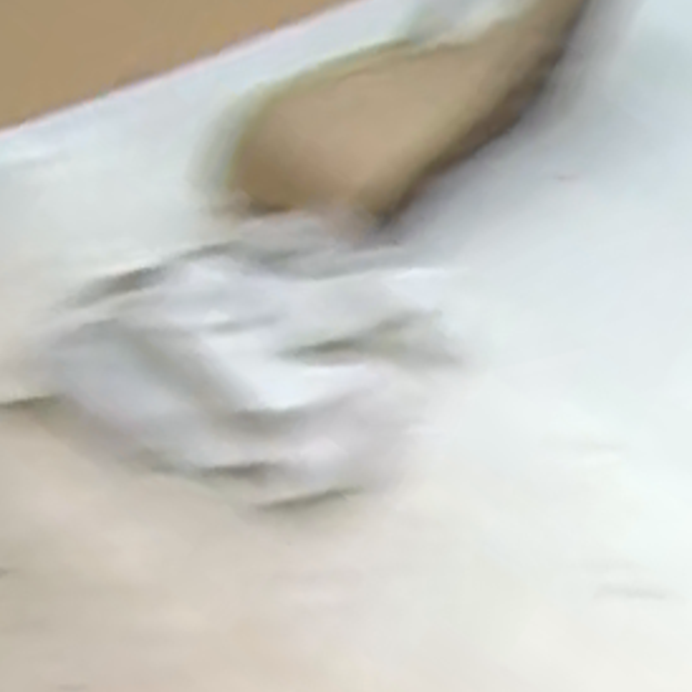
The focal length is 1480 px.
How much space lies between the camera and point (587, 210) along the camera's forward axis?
0.622 m

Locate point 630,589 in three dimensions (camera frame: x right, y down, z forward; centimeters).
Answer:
(9.0, 7.8, 48.3)

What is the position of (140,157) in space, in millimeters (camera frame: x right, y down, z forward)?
(-93, -85, 665)

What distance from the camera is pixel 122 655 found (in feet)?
1.423

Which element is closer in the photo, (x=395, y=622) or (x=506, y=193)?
(x=395, y=622)

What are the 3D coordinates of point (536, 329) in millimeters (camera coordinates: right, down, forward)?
(70, -6, 561)

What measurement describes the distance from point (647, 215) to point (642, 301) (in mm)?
53

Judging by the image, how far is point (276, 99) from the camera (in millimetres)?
572

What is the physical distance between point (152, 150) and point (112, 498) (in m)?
0.244

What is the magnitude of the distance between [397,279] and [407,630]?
0.514ft

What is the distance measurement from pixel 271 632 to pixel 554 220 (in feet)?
0.794

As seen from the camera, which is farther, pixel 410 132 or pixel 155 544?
pixel 410 132

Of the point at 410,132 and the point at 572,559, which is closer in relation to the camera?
the point at 572,559

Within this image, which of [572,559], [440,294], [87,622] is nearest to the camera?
[87,622]

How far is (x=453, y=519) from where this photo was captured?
0.485 m

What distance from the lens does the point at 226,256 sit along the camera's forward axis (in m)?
0.547

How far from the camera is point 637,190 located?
64.0 cm

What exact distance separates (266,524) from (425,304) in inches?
4.88

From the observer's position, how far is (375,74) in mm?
592

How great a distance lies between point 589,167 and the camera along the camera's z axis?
0.647 metres

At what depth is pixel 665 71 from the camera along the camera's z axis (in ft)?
2.367

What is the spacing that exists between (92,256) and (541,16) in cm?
21.6

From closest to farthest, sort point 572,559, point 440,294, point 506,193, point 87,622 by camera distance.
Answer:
point 87,622 → point 572,559 → point 440,294 → point 506,193
